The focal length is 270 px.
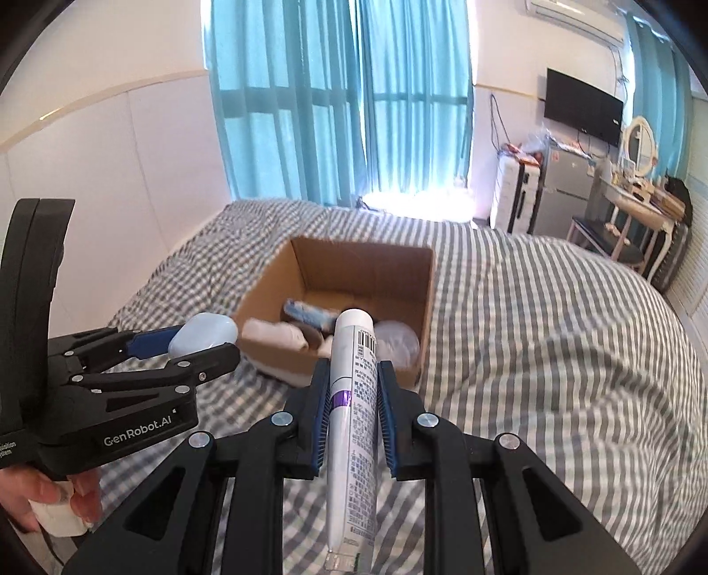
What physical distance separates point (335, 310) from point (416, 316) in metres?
0.13

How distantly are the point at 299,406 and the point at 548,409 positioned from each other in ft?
0.92

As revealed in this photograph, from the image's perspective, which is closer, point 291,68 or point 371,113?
point 291,68

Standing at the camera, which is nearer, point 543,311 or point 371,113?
point 543,311

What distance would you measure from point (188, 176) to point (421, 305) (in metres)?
0.82

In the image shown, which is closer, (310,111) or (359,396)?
(359,396)

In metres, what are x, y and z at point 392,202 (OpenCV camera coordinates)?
(0.329, -0.794, 2.201)

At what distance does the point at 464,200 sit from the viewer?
157.8 centimetres

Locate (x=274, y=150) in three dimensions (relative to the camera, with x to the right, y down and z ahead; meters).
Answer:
(-0.383, -0.708, 1.150)

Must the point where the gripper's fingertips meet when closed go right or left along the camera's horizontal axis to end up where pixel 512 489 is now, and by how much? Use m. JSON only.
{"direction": "right", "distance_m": 0.036}

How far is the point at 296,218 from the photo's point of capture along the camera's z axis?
683 millimetres

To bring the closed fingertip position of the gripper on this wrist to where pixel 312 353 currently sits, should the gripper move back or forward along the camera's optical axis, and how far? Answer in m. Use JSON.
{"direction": "forward", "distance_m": 0.134}

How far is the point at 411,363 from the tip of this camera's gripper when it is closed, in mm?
153

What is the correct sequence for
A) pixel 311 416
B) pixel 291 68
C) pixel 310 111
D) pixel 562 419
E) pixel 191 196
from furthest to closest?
pixel 310 111
pixel 291 68
pixel 191 196
pixel 562 419
pixel 311 416

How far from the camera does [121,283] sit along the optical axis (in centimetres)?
56.3

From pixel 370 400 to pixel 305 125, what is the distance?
1604 millimetres

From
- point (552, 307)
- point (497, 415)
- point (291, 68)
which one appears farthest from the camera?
point (291, 68)

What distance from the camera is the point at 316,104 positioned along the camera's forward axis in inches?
52.76

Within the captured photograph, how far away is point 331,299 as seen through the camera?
0.45 metres

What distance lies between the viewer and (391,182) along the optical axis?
2338 mm

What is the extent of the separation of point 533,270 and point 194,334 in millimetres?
476

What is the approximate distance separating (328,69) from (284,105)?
1.845 ft

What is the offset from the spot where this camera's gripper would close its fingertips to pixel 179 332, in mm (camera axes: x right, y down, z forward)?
(-122, -11, 32)

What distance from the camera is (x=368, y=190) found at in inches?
93.18

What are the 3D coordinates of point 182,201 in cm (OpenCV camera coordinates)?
(-55.4, -30.8, 72.3)

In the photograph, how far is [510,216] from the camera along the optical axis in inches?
65.22

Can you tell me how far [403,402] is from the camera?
0.09 metres
